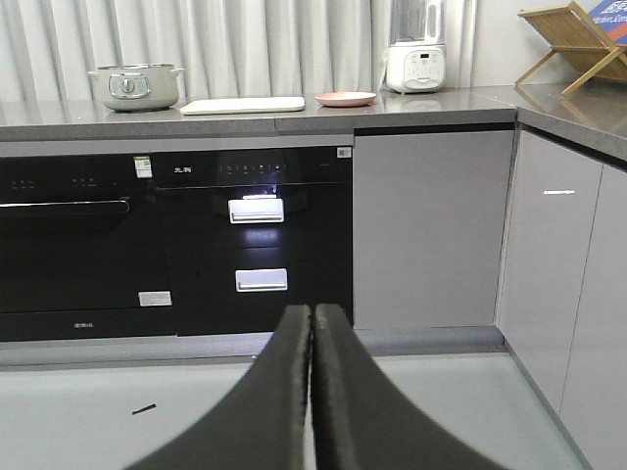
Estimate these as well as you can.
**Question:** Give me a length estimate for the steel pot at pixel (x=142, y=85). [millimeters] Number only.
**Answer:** 250

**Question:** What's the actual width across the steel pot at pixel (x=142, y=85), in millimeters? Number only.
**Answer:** 131

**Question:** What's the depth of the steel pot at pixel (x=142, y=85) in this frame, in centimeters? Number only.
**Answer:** 150.2

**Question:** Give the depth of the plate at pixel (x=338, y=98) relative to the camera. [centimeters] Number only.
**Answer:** 158.1

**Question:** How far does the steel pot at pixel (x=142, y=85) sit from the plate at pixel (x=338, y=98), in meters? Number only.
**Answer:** 0.612

